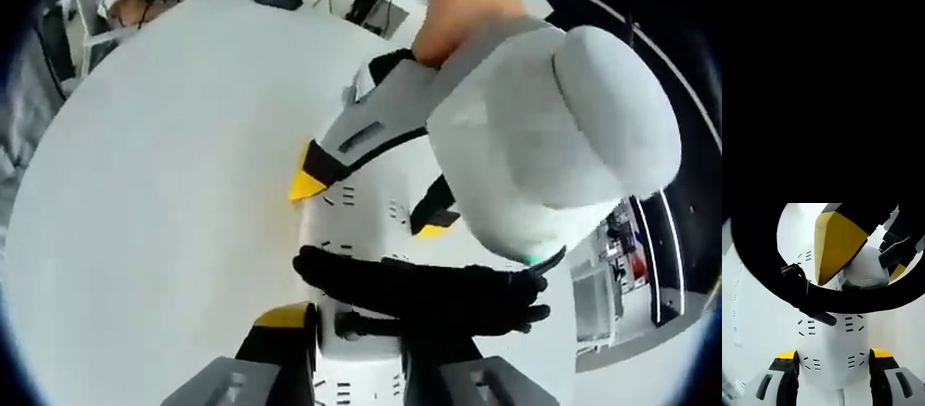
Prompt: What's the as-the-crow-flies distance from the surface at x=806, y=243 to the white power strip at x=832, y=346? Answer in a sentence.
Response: It comes to 177mm.

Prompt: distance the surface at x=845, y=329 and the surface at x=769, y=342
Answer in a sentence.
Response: That's roughly 128mm.

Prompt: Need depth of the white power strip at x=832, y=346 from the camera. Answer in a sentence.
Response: The white power strip at x=832, y=346 sits about 89mm away.

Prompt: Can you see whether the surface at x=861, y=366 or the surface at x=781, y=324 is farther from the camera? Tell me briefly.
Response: The surface at x=781, y=324.

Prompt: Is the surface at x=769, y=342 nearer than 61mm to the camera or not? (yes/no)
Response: no

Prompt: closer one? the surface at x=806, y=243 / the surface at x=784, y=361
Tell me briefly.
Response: The surface at x=784, y=361, by the look of it.

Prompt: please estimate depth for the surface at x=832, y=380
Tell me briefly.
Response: 84mm.

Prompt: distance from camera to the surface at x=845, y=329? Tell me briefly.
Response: Approximately 92mm.

